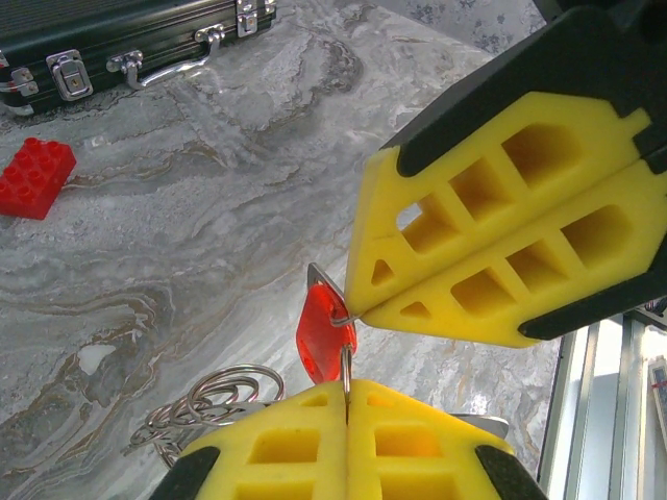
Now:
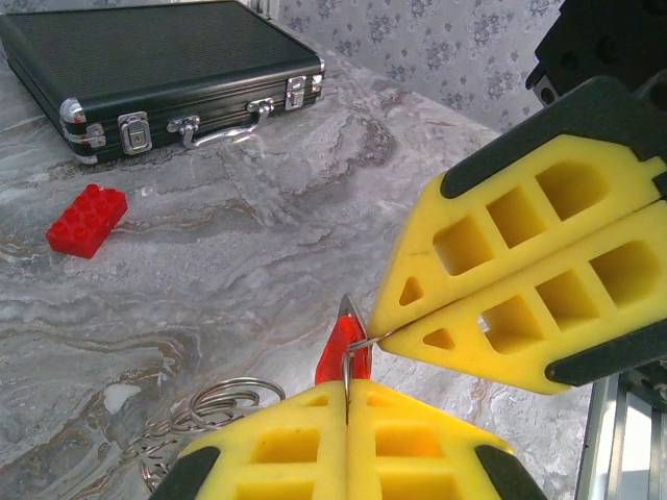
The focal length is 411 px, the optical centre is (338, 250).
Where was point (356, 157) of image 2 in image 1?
[321, 85]
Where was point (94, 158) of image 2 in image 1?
[29, 109]
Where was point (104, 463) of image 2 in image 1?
[88, 422]
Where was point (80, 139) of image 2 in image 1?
[7, 87]
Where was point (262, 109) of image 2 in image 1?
[211, 38]
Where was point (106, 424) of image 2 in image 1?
[85, 385]
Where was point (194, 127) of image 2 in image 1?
[137, 64]
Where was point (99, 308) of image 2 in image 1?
[60, 271]
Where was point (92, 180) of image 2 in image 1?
[31, 134]
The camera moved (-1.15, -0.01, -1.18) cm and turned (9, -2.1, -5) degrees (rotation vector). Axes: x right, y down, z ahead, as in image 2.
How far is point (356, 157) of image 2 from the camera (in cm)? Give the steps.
Match in image 1: (321, 85)
Lens distortion: small
With the camera's turn undone = (321, 85) rotated by (-9, 2.1, 5) degrees = (348, 156)
Shift in x = 348 - 356 = -8 px, too small to triangulate
Depth by eye ≈ 49.6 cm
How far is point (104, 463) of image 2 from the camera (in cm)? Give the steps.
Match in image 1: (88, 422)
Lens distortion: small
With the camera's turn undone = (88, 422) rotated by (-9, 2.1, 5) degrees = (72, 475)
Shift in x = 72 - 104 = -32 px
Pixels from centre = 72 - 338 = -266 px
Depth = (focal length × move right - pixels from centre × move ahead) / shift = (411 × (-1.15) - (-266) × (-1.18)) / (-32) = (-472.65 - 313.88) / (-32) = -786.53 / (-32) = 24.6 cm
